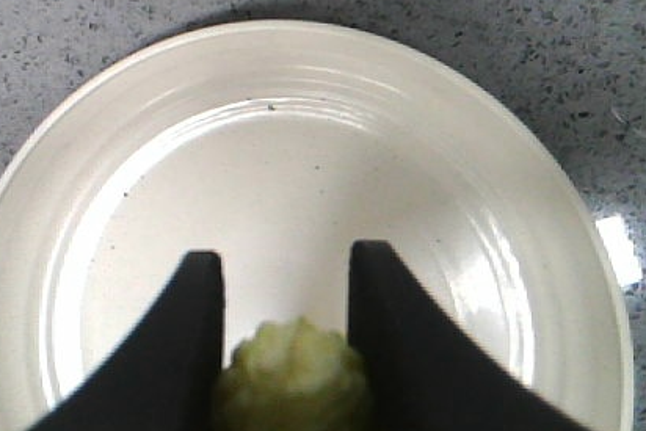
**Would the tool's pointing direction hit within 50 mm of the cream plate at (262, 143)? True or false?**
True

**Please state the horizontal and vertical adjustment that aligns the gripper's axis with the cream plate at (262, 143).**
Shift 0.5 cm left and 3.1 cm down.

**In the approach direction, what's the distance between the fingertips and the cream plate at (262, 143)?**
Around 12.6 cm forward.

